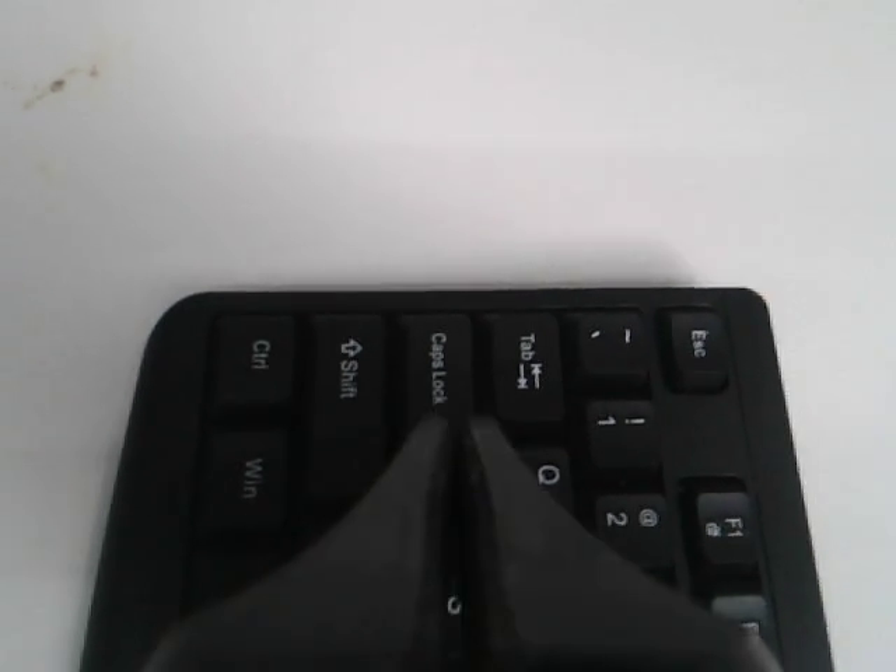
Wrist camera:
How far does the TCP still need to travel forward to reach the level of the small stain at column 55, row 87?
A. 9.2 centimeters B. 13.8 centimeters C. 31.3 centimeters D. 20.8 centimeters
A
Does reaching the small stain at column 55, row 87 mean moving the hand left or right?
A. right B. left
B
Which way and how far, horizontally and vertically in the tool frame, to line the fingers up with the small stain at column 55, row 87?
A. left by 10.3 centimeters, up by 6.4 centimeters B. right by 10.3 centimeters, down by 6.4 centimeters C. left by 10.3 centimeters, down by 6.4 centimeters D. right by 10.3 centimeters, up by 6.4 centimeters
A
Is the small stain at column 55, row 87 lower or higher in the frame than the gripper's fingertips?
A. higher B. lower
A
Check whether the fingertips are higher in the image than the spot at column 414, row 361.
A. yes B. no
B
